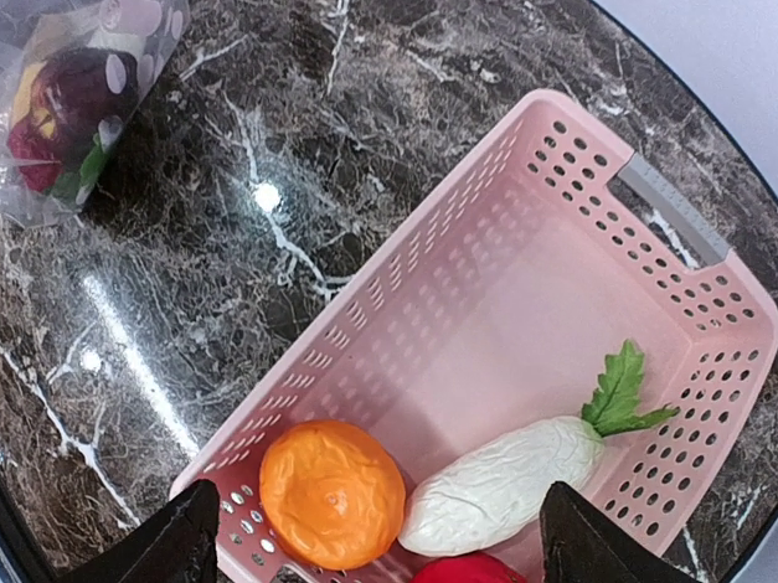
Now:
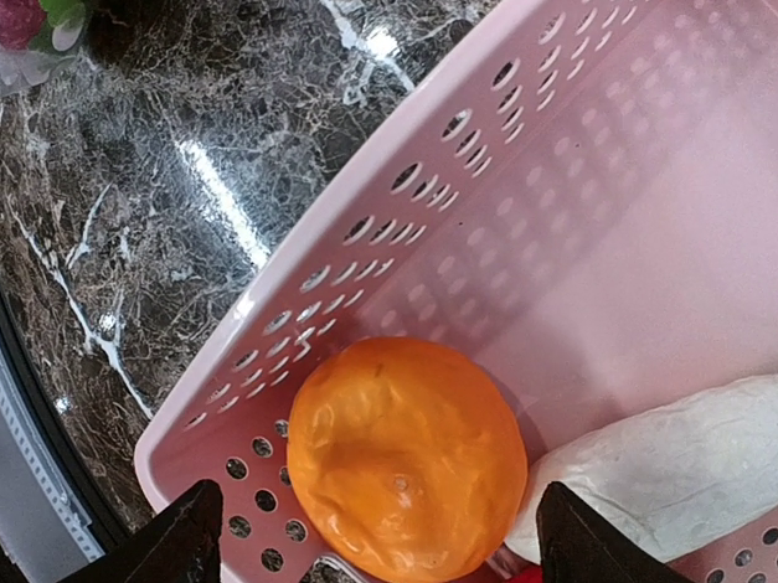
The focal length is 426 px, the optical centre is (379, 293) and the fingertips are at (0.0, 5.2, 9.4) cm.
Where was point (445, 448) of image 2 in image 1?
[356, 469]
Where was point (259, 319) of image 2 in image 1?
[264, 398]
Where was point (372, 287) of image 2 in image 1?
[302, 394]
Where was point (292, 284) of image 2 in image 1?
[280, 382]
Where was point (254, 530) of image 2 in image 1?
[244, 541]
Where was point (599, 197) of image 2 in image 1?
[430, 336]
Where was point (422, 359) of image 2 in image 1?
[337, 425]
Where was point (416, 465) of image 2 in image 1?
[341, 483]
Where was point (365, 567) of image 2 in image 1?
[316, 559]
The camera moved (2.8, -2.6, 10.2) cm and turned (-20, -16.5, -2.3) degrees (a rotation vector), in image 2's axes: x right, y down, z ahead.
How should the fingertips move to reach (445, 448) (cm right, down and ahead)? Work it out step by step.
Same point in image 1: (356, 469)
Lens distortion: small
With the camera's turn undone = (356, 469) rotated by (20, 16.5, 2.3) degrees = (475, 314)
Shift in y = 314 - 448 = -134 px
Pixels from centre = 314 - 293 = 21 px
Depth = (focal length · move down - pixels from centre · move ahead) / shift = (426 · (-2.6) - 21 · 10.2) / (-134) = (-1107.6 - 214.2) / (-134) = -1321.8 / (-134) = 9.9 cm
Right of the camera ≈ 1.6 cm
Down from the camera ≈ 3.8 cm
Offset = (right, down, depth) - fingertips = (1.6, 3.8, 9.9) - (0.0, 5.2, 9.4) = (1.6, -1.4, 0.5) cm
Between the fingers? maybe
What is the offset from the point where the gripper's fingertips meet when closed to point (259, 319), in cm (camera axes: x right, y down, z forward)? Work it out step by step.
Same point in image 1: (264, 398)
Lens distortion: small
With the camera's turn undone = (264, 398) rotated by (20, 16.5, 2.3) degrees = (391, 243)
Shift in x = 391 - 259 = 132 px
Pixels from centre = 391 - 379 = 12 px
Depth = (focal length · move right - pixels from centre · move ahead) / shift = (426 · 2.8 - 12 · 10.2) / 132 = (1192.8 - 122.4) / 132 = 1070.4 / 132 = 8.1 cm
Right of the camera = (x - centre x) · depth / focal length = (259 - 379) · 8.1 / 426 = -2.3 cm
Down from the camera = (y - centre y) · depth / focal length = (319 - 293) · 8.1 / 426 = 0.5 cm
Offset = (right, down, depth) - fingertips = (-2.3, 0.5, 8.1) - (0.0, 5.2, 9.4) = (-2.3, -4.7, -1.3) cm
Between the fingers? no
